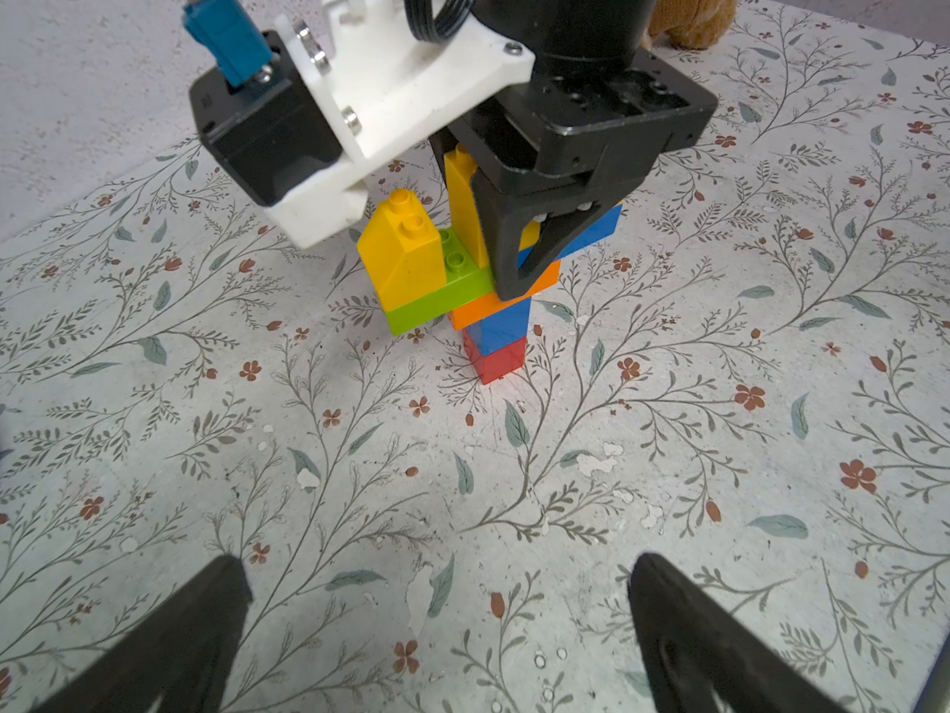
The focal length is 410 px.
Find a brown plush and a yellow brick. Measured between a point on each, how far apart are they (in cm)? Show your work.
Brown plush: pixel (695, 10), depth ≈ 37.6 cm
Yellow brick: pixel (401, 250), depth ≈ 15.0 cm
Difference across the image ≈ 35.1 cm
Depth difference = 37.6 - 15.0 = 22.6 cm
Total distance = √(difference across the image² + depth difference²) = √(35.1² + 22.6²) = 41.7 cm
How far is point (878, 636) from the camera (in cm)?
19.6
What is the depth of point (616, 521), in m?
0.232
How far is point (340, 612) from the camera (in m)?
0.226
